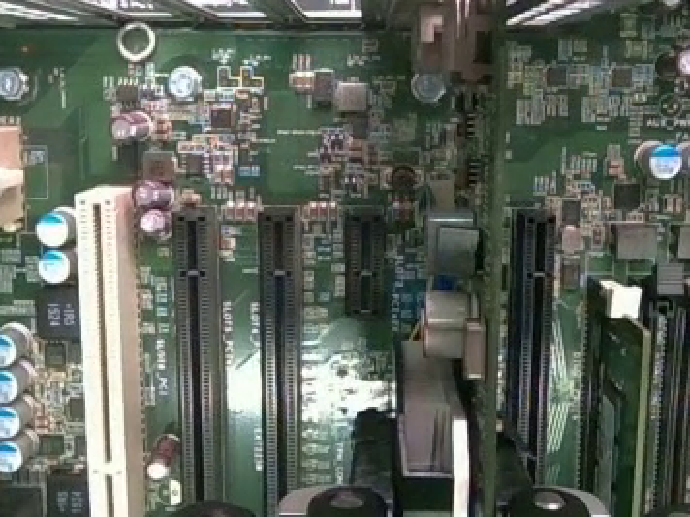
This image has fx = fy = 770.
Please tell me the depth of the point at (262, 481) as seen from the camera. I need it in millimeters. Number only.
200

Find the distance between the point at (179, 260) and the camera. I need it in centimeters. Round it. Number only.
19

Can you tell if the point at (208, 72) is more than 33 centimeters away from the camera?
no

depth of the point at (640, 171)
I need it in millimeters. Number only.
181

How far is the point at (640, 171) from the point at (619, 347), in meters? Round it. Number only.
0.04

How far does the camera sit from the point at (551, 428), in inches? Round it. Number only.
8

